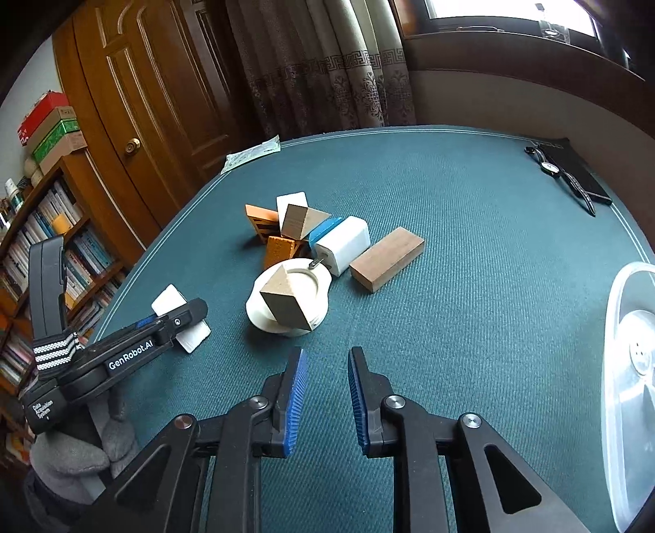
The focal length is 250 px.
Of point (x=322, y=381) and point (x=277, y=335), the shallower in depth is point (x=322, y=381).
From the camera's viewpoint, the farther of point (x=453, y=144) and point (x=414, y=178) is point (x=453, y=144).
The distance from the camera to point (x=512, y=272) is 16 centimeters.
